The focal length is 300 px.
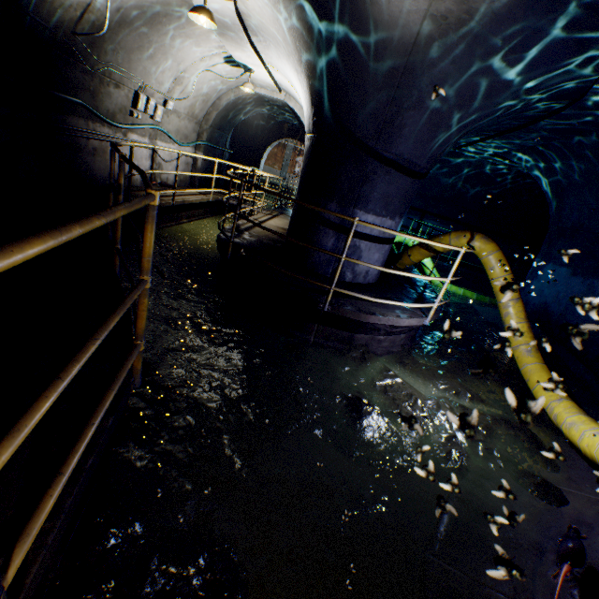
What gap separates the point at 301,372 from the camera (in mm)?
4145

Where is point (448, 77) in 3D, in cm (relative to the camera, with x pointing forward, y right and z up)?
(390, 194, 289)

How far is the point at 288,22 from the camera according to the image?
4.39 metres

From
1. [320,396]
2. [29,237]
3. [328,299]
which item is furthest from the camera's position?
[328,299]

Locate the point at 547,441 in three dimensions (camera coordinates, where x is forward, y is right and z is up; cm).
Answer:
(420, 348, -199)

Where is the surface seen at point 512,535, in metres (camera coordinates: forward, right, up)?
(2.69, 1.91, -2.13)

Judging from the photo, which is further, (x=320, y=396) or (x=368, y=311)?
(x=368, y=311)

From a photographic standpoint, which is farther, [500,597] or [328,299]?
[328,299]

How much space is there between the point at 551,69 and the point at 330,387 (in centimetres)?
509

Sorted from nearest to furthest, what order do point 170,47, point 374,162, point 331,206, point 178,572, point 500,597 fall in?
point 178,572, point 500,597, point 374,162, point 331,206, point 170,47

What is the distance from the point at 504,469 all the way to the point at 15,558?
14.1ft

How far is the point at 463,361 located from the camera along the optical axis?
17.7 feet

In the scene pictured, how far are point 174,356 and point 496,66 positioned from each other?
18.1 ft

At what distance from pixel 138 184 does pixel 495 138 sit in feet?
31.9

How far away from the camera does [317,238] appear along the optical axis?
18.0 feet

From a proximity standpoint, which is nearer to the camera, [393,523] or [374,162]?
[393,523]

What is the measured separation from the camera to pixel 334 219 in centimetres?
523

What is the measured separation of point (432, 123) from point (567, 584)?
208 inches

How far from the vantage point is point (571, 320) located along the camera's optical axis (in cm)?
695

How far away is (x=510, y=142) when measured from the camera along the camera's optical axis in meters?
7.65

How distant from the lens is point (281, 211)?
39.9ft

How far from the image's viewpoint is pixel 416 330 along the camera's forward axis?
5.80 meters

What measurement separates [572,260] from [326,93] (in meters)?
7.32
